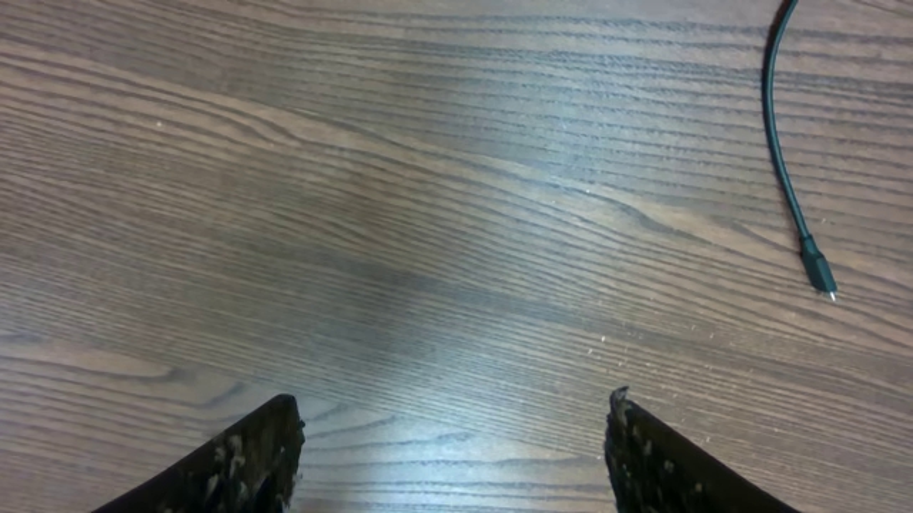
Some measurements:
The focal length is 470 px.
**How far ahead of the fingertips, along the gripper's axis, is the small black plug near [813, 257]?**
Roughly 0.164 m.

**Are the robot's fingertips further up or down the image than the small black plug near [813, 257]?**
Down.

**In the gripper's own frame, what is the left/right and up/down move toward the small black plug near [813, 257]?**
0.203 m to the right and 0.042 m down.

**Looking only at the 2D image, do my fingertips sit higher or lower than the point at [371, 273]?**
Lower.

